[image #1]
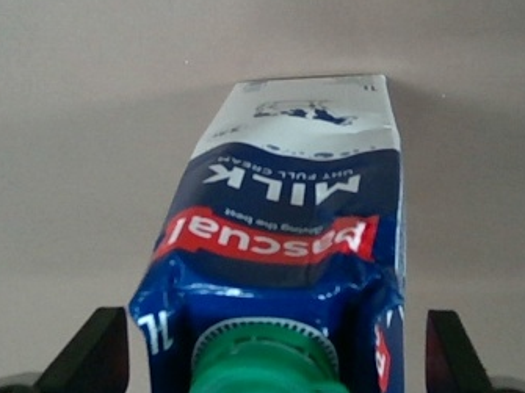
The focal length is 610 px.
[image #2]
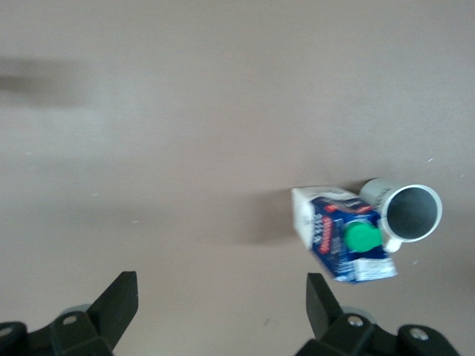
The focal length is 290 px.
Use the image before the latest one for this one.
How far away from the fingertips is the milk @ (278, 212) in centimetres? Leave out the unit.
3.9
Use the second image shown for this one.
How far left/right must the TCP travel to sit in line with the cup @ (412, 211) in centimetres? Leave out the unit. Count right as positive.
28.4
